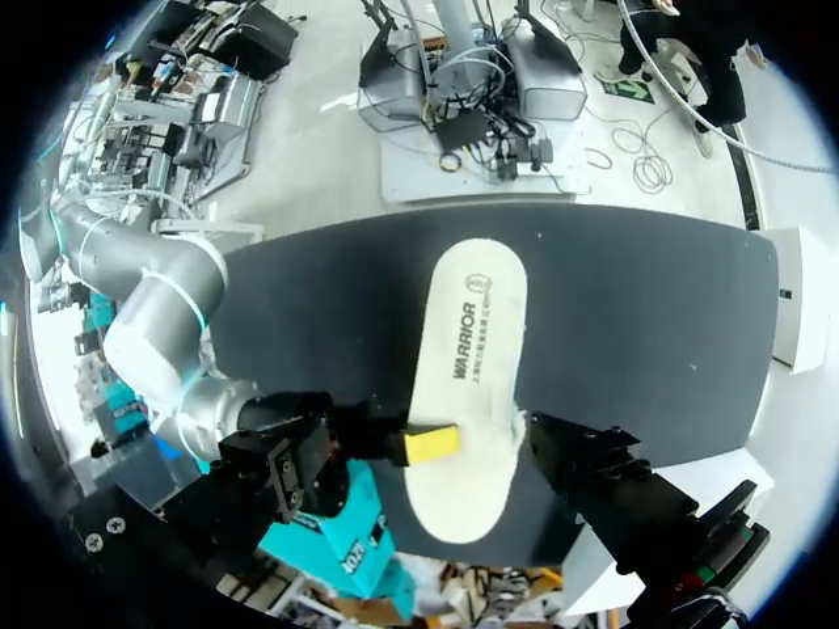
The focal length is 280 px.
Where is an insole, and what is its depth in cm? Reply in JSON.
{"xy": [467, 381], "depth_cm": 18.5}
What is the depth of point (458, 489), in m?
0.19
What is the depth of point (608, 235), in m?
0.27
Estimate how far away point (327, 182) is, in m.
1.13
